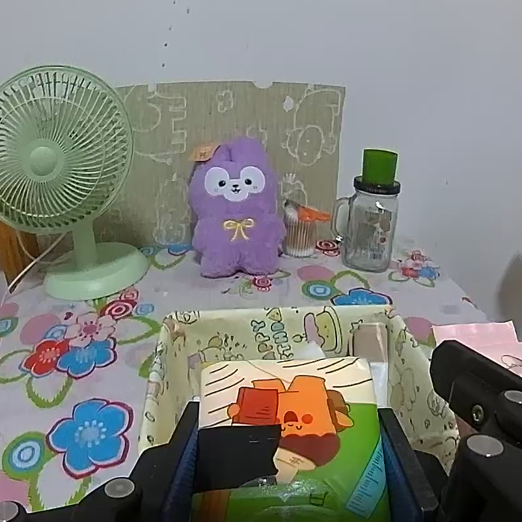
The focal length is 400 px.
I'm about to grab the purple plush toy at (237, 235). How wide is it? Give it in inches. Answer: 4.8 inches or so.
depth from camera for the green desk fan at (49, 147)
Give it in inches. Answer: I'd estimate 14.3 inches.
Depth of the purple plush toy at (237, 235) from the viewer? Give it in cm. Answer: Depth: 55.6 centimetres.
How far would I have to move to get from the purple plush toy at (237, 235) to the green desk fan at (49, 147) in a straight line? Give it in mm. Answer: Around 285 millimetres.
